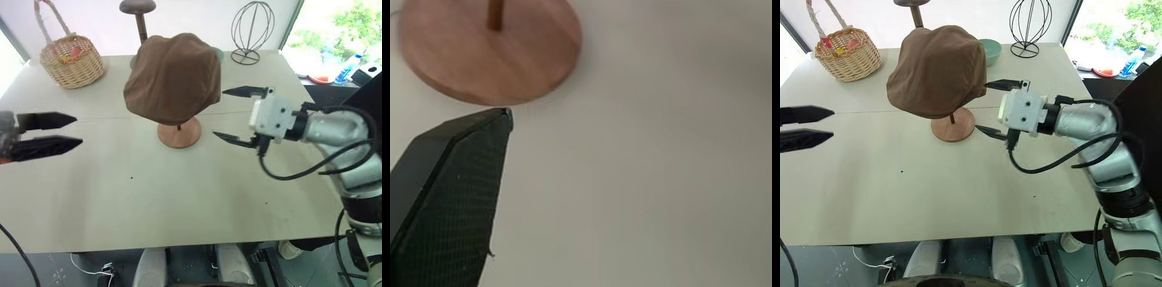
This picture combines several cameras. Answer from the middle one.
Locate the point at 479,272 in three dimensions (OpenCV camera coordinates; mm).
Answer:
(-18, 22, 88)

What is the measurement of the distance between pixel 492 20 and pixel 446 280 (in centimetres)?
30.6

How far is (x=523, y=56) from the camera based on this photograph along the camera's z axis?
35.9 cm

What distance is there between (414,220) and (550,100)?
29.1cm

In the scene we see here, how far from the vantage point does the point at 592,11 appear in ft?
1.353

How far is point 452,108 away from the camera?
33.3 cm

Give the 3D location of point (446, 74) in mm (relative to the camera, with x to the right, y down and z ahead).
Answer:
(-92, -48, 335)

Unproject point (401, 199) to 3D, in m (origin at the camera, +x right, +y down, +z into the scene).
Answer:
(-0.024, 0.007, 0.069)

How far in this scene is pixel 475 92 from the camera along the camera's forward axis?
0.333 metres

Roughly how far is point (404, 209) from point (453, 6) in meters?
0.329

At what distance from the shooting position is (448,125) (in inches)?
3.54

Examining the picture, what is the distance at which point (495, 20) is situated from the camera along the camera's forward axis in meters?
0.356

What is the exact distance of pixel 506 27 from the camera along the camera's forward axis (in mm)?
370

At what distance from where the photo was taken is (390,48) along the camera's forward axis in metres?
0.348

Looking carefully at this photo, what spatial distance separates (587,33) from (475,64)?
0.103 meters

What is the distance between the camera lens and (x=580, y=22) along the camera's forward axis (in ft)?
1.316

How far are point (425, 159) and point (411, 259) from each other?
1.6cm

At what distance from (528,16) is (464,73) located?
0.077 meters
